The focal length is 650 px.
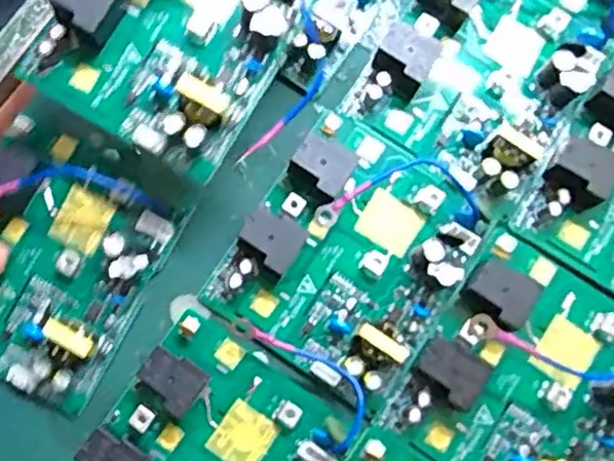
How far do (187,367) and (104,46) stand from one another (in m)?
0.168

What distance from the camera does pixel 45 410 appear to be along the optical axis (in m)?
0.329

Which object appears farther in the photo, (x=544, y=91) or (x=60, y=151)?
(x=544, y=91)

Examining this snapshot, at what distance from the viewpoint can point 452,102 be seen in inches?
15.21

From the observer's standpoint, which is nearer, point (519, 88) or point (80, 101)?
point (80, 101)

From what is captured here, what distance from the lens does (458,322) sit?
35.9 cm

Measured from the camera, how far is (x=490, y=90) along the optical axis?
38.8 centimetres

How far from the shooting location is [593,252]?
0.379 m

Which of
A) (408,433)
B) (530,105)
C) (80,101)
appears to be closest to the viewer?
(80,101)

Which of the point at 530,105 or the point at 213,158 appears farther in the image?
the point at 530,105

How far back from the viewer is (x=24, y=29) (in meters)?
0.353

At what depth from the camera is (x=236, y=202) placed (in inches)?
14.32

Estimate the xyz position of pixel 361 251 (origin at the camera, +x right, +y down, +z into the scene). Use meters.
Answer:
(0.030, 0.011, 0.363)

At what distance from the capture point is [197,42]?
327mm

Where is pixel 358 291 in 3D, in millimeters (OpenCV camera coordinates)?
(28, 33, 359)

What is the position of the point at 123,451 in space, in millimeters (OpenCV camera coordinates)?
(-90, 109, 308)

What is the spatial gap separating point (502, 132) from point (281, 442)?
206 mm

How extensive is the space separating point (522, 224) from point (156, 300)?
0.685 feet

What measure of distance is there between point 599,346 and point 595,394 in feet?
0.085

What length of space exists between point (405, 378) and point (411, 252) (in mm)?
69

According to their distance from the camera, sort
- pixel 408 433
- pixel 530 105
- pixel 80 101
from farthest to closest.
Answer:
pixel 530 105
pixel 408 433
pixel 80 101

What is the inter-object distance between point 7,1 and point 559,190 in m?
0.678

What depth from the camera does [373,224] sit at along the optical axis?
0.366 m
